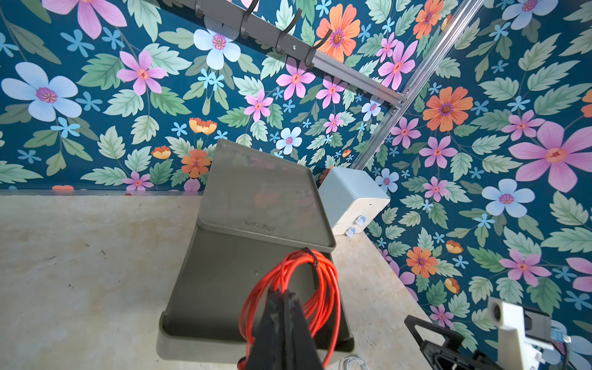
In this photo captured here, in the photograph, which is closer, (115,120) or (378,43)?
(115,120)

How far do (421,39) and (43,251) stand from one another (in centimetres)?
96.3

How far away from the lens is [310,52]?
1.426ft

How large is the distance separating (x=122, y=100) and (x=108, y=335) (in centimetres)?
37.2

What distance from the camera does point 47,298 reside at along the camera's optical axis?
0.980ft

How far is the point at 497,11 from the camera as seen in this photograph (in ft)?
1.752

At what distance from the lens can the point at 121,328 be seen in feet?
1.017

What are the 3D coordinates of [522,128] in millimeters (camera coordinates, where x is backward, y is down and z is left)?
(-500, -132, -573)

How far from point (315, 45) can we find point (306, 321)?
0.514 meters

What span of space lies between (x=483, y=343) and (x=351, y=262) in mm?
386

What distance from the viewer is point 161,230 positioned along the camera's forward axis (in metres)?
0.447

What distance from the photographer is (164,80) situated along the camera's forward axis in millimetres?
400

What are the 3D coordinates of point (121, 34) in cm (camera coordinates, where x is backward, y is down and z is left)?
(-33.4, -23.1, 26.6)

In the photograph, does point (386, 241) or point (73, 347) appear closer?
point (73, 347)

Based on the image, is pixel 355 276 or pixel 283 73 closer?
pixel 283 73

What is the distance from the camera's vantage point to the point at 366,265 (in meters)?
0.650

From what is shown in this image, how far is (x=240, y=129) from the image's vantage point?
536 mm
